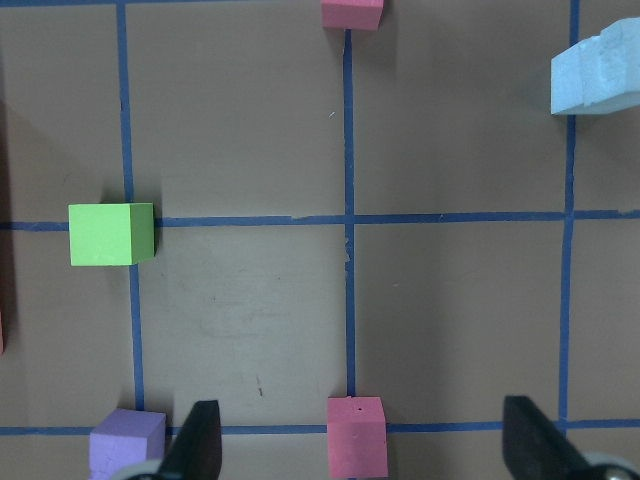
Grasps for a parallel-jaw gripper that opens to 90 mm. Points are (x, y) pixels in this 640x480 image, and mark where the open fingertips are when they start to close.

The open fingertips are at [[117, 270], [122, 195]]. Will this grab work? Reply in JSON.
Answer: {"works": true}

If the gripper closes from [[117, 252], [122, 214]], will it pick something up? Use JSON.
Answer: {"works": false, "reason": "too_narrow"}

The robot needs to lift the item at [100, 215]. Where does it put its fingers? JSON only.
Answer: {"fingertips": [[111, 274], [113, 192]]}

